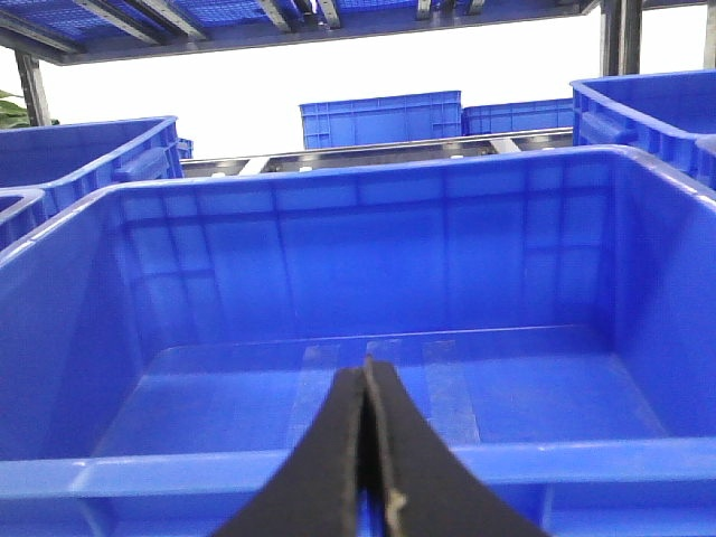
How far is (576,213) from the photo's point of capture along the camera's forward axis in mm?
452

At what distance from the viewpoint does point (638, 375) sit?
41.1cm

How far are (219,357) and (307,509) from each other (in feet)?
1.478

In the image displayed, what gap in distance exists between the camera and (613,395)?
409 mm

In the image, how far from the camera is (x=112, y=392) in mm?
435

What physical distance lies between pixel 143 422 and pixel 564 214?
0.373m

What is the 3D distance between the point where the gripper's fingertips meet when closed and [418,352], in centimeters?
36.9

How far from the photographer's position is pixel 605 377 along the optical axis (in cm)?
42.8

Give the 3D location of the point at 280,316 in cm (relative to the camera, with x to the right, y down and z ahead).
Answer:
(-6.7, 5.5, 50.0)

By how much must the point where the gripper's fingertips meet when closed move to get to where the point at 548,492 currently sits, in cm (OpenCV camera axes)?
(5.2, 3.5, 4.0)

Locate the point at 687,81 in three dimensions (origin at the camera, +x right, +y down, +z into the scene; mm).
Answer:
(433, -227, 723)

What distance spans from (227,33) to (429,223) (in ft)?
6.167

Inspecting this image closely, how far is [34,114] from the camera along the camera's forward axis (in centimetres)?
202.2

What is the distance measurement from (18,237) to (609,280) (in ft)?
1.532

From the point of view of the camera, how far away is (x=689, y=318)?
33.8cm

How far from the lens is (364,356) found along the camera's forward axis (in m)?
0.481

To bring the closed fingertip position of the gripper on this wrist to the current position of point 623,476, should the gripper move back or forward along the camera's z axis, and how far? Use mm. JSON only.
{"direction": "forward", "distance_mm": 36}

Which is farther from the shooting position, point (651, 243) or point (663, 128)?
point (663, 128)

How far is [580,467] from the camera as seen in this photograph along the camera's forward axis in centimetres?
15.6

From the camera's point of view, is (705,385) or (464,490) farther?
(705,385)

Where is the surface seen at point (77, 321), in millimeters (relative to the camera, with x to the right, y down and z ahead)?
(-197, 47, 396)

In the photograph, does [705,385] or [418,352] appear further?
[418,352]

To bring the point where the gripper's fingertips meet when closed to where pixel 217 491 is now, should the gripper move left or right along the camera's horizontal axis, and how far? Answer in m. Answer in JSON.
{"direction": "left", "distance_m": 0.043}

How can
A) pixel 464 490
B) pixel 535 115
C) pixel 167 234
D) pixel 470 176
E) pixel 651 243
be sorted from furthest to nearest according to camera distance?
pixel 535 115, pixel 167 234, pixel 470 176, pixel 651 243, pixel 464 490

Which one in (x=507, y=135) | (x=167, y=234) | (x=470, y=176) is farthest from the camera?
(x=507, y=135)

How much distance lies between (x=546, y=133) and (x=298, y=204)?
2.707 feet

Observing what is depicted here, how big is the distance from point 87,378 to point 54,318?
59mm
